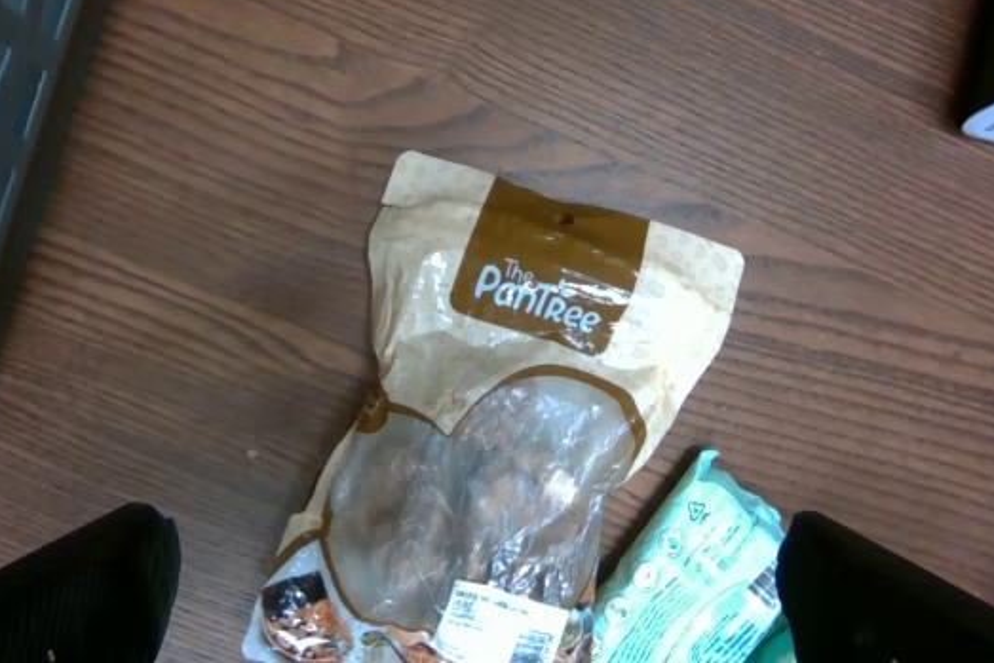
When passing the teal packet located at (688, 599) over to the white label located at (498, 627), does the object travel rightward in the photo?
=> No
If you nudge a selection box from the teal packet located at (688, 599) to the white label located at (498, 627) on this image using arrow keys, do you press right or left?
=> Left
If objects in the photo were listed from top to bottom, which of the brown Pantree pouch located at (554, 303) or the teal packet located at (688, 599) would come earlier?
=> The brown Pantree pouch
